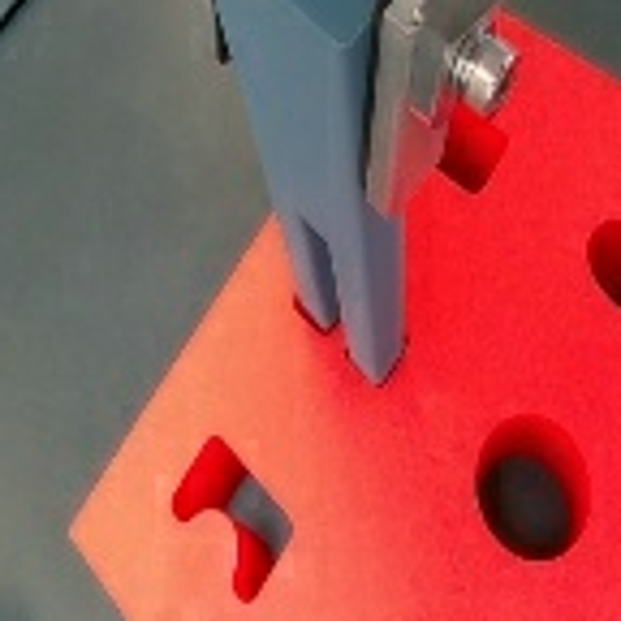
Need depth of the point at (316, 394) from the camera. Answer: 0.242 m
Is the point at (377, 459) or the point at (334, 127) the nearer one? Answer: the point at (334, 127)
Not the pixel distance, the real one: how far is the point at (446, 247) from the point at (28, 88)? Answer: 0.260 m
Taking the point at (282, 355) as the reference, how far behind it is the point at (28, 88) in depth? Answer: 0.126 m
